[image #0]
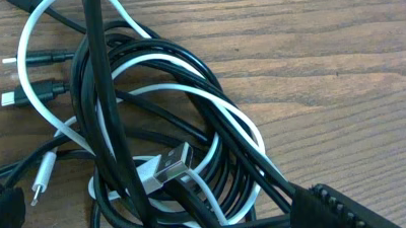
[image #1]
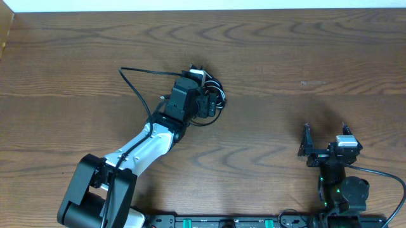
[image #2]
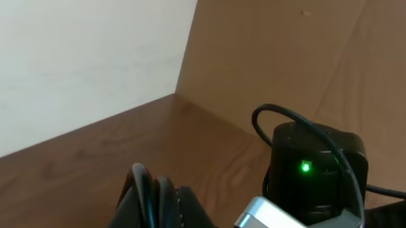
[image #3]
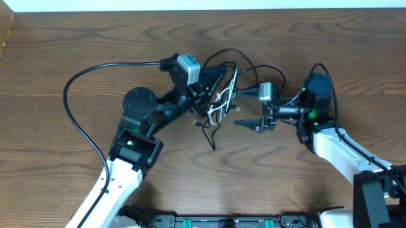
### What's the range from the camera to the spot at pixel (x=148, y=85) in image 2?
923mm.

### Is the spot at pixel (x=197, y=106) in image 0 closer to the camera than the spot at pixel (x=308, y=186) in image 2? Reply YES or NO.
YES.

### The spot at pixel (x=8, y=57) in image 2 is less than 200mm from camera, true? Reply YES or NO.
NO.

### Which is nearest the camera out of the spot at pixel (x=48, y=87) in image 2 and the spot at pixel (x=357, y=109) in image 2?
The spot at pixel (x=48, y=87) in image 2.

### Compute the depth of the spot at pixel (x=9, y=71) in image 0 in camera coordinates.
168mm.

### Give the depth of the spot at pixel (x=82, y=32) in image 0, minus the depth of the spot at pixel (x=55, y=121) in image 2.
-485mm.

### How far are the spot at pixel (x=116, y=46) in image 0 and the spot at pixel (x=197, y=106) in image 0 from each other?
56mm.

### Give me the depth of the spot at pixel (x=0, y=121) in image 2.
547mm.

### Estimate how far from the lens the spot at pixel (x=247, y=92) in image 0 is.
208mm.

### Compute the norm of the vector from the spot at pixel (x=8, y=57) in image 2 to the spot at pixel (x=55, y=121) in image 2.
194mm.

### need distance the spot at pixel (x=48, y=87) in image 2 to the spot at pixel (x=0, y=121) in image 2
107mm.

